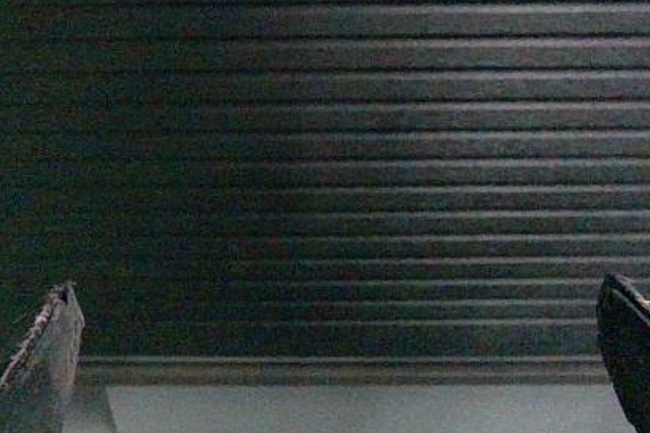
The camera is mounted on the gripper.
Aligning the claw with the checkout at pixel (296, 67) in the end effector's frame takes 0.004 m to the right and 0.091 m down.
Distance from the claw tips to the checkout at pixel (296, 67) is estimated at 0.325 m.
